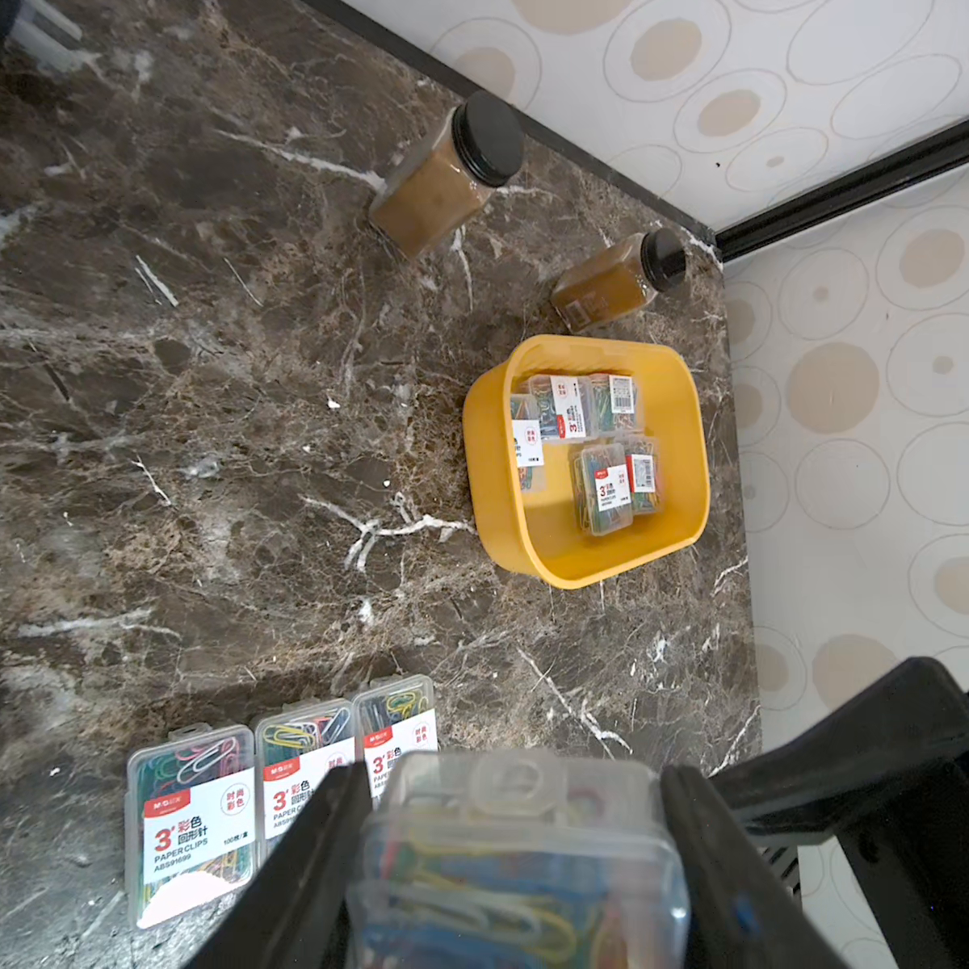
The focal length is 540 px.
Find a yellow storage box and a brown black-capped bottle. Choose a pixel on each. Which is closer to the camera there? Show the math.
Yellow storage box: at (515, 533), depth: about 34.8 cm
Brown black-capped bottle: at (462, 163), depth: about 29.9 cm
Compare the depths: 29.9 < 34.8
Closer to the camera: brown black-capped bottle
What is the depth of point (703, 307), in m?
0.67
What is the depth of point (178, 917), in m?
0.26
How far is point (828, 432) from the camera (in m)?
0.68
